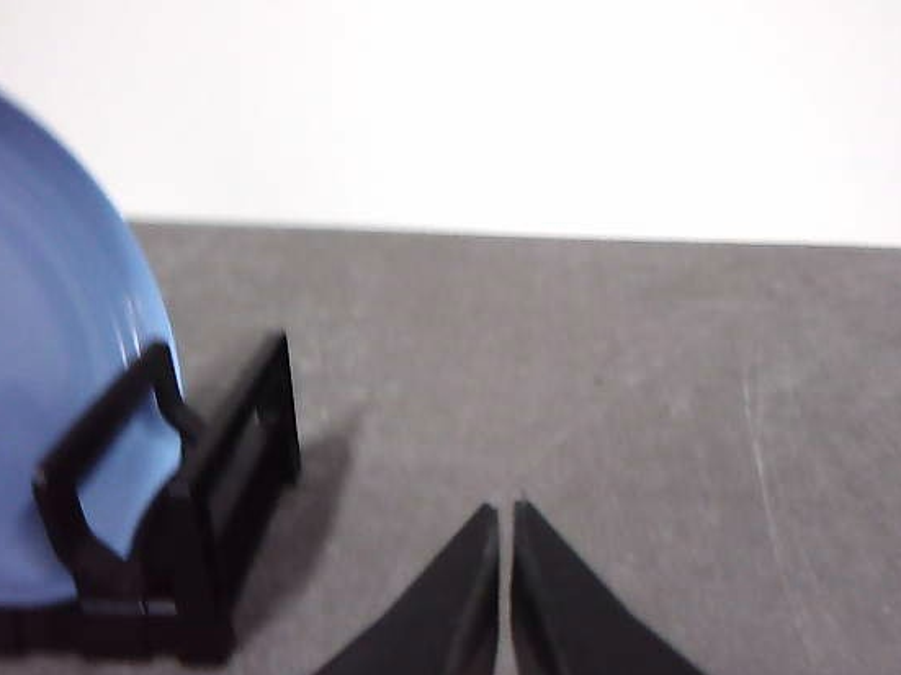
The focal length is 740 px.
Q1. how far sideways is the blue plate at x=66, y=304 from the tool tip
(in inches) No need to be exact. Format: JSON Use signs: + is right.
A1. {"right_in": -8}

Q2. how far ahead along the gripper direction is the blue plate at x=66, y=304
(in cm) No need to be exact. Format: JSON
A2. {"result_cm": 21}

